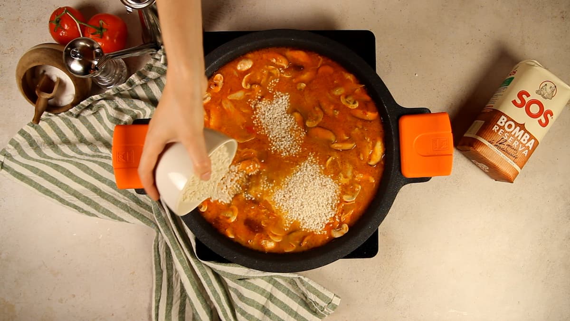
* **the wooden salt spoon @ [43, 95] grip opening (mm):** 27
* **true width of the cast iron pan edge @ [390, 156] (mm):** 342
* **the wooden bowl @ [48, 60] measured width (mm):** 117
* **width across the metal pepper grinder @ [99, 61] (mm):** 62
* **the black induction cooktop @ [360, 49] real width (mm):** 263
